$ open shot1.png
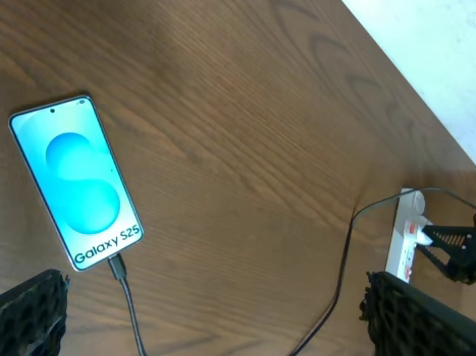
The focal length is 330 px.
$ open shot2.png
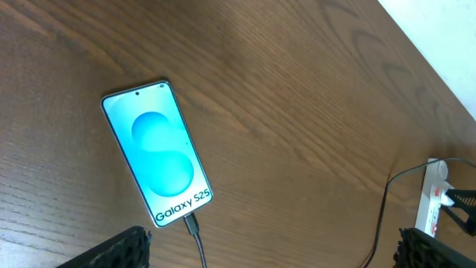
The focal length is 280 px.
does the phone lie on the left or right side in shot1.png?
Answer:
Left
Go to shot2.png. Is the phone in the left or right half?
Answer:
Left
